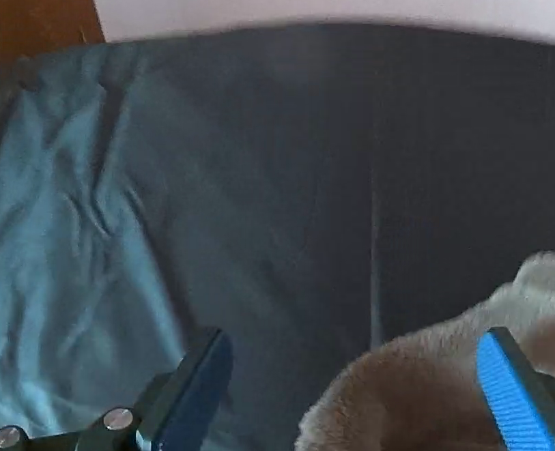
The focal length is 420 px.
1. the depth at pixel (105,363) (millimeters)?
Approximately 223 mm.
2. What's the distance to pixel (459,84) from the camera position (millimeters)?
334 mm from the camera.
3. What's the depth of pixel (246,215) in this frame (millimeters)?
The camera is 272 mm from pixel (246,215).
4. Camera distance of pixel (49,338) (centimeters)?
About 23.4 cm.
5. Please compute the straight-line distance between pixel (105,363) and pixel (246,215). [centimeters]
That's roughly 12.6 cm.
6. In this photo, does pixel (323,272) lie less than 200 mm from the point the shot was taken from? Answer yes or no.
No.
